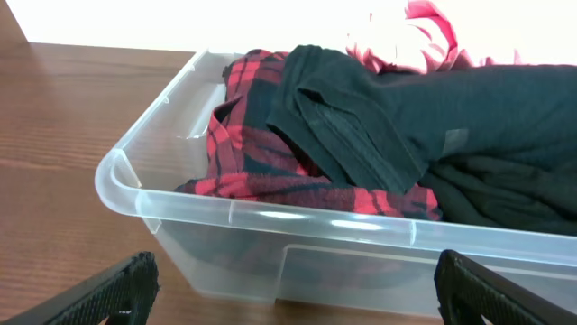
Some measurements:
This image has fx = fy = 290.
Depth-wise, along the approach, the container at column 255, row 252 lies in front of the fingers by 6.0 centimetres.
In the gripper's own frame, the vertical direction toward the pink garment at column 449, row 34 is up.
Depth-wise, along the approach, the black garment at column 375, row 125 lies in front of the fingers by 10.1 centimetres.
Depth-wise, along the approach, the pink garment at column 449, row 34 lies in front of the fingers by 16.9 centimetres.
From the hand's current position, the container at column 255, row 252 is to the left.
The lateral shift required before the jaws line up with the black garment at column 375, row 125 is 5.3 centimetres right.
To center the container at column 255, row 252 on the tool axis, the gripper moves 2.0 centimetres left and 5.0 centimetres down.
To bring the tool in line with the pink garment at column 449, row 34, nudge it right.
